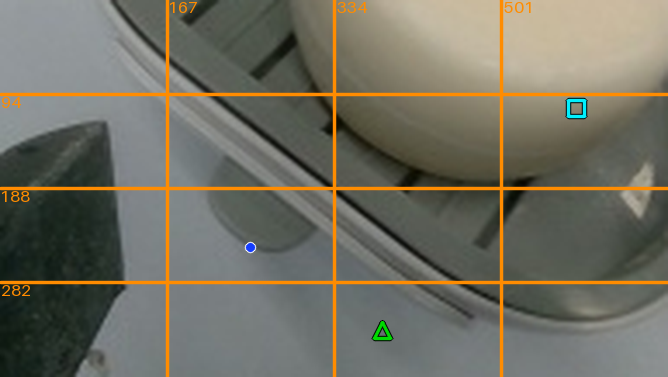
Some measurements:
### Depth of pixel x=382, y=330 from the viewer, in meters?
About 0.180 m.

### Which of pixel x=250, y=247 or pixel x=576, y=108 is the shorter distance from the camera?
Pixel x=576, y=108.

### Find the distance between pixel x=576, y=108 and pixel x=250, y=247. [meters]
About 0.090 m.

